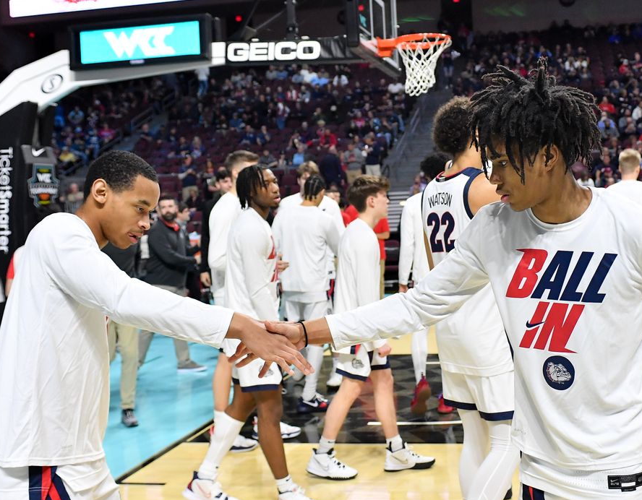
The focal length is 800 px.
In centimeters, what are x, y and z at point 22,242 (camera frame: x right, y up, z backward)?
(-252, 6, -686)

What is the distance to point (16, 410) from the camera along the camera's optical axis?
2308 millimetres

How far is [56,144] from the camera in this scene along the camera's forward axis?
80.3 ft

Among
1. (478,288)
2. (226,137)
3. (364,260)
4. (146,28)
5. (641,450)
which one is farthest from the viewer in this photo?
(226,137)

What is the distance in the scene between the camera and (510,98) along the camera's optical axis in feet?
7.11

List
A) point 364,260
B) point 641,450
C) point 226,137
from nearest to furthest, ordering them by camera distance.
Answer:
point 641,450
point 364,260
point 226,137

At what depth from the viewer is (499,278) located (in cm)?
223

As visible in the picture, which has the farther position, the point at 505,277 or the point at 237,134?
the point at 237,134

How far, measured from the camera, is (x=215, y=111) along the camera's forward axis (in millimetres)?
23556

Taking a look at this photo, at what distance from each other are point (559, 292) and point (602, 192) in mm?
301

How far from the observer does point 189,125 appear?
23.5 metres

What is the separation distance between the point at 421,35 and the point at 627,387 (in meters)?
8.02

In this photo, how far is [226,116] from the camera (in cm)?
2332

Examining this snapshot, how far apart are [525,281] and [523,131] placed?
1.33ft

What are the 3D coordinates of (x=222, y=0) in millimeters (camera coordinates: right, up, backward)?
(-2931, 7438, -23857)

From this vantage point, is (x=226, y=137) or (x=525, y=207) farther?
(x=226, y=137)

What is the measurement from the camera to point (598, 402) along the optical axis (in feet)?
6.69

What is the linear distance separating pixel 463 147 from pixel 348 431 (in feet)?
9.51

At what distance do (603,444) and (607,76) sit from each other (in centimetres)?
2103

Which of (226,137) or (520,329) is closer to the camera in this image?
(520,329)

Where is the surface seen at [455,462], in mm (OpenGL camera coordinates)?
(847, -1344, -5011)

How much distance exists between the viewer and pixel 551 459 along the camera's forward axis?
2.10 m

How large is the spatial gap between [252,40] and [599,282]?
20.9 feet
